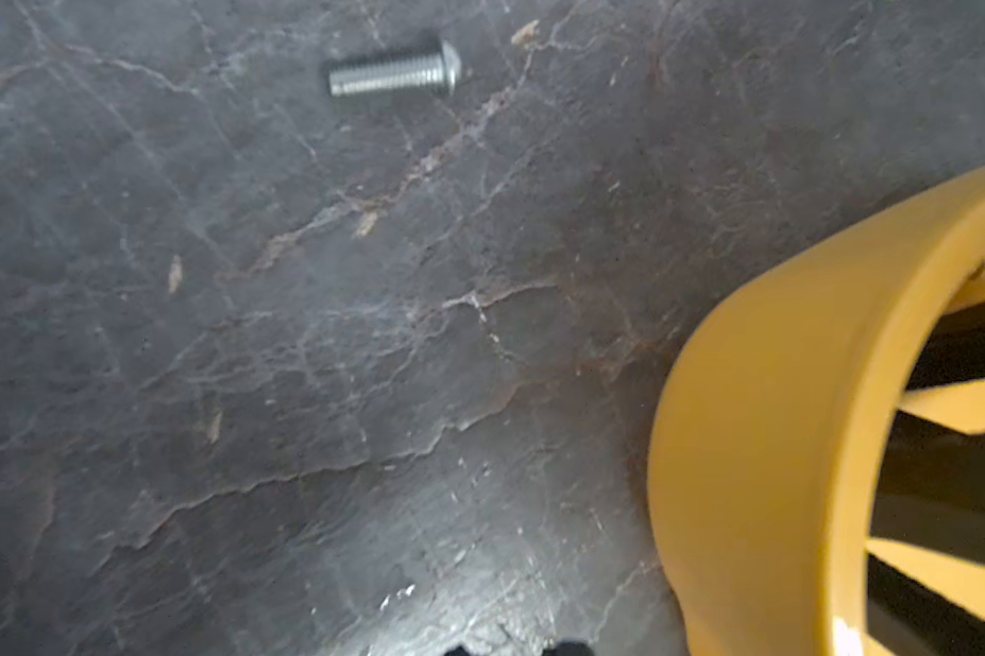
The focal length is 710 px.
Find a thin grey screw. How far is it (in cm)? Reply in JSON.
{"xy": [426, 67], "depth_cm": 13.4}
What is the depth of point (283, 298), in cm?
12.6
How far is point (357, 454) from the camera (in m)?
0.13
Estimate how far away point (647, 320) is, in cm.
15.0
